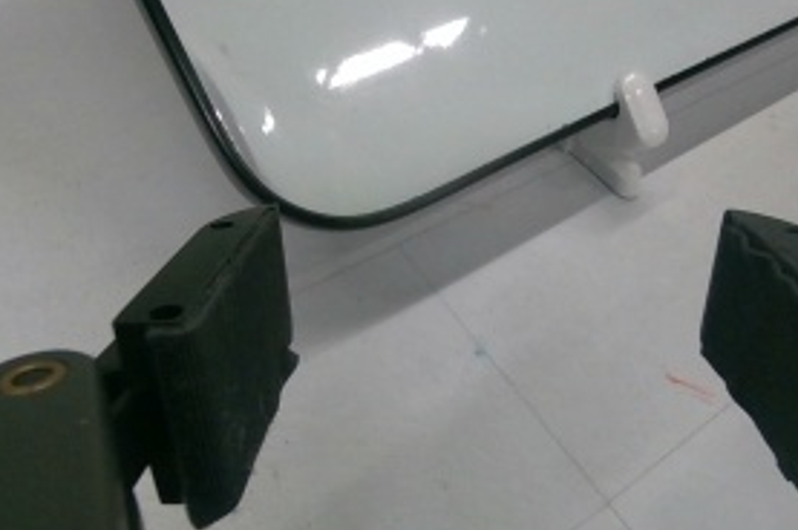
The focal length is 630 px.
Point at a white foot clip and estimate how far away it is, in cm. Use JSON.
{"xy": [603, 148], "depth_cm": 19.8}
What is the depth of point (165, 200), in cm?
18.6
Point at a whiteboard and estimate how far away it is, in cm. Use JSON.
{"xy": [381, 76], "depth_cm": 14.9}
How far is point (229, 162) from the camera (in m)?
0.135
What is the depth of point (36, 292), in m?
0.165
